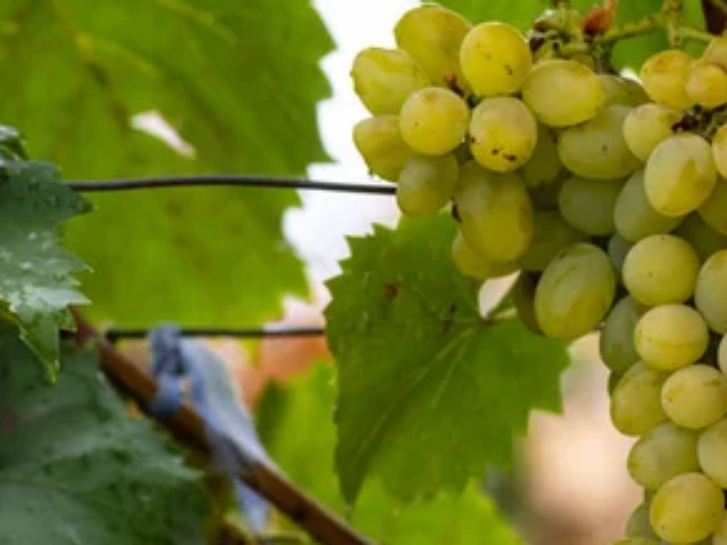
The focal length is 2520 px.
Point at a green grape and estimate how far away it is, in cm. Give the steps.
Position in the image: (493, 213)
Endpoints: (468, 163), (518, 258)
Span in the image = √((518 − 468)² + (258 − 163)²) = 107 px
Actual span ≈ 2.4 cm
Depth = focal length × actual span ÷ span in the image = 2520 × 2.4 ÷ 107 = 56.5 cm
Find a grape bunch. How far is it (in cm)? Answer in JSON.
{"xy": [658, 286], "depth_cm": 55.5}
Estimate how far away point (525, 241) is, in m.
0.569
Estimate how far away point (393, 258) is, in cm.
65.2
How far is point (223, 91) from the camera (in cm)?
84.9
